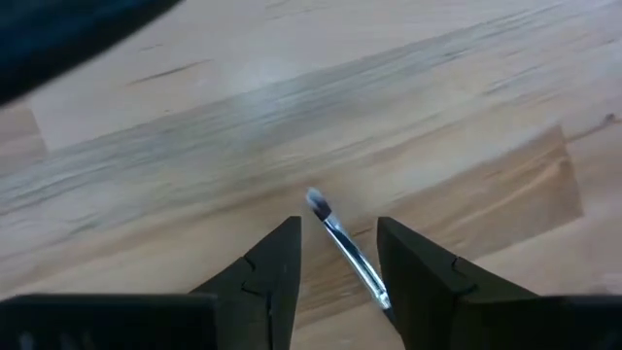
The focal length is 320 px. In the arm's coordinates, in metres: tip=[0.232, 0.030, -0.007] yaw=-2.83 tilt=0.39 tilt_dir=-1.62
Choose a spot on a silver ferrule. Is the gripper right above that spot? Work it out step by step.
Silver ferrule: at (346, 247)
Going straight down, the gripper lands at: (335, 228)
Offset right in the image: about 0.004 m
Offset up in the image: about -0.008 m
Image right, in the arm's axes = (cos(yaw), sin(yaw)) = (cos(-2.83), sin(-2.83)) = (-0.952, -0.307)
Image up, in the arm's axes = (-sin(yaw), cos(yaw)) = (0.307, -0.952)
Move = offset right * image right + offset up * image up = 0.004 * (-0.952, -0.307) + (-0.008) * (0.307, -0.952) = (-0.006, 0.006) m
New position = tip + move = (0.232, 0.030) + (-0.006, 0.006) = (0.226, 0.036) m
Distance to move = sqrt((-0.006)^2 + 0.006^2) = 0.008 m
Lined up (within 0.02 m)? 0.008 < 0.02, so yes
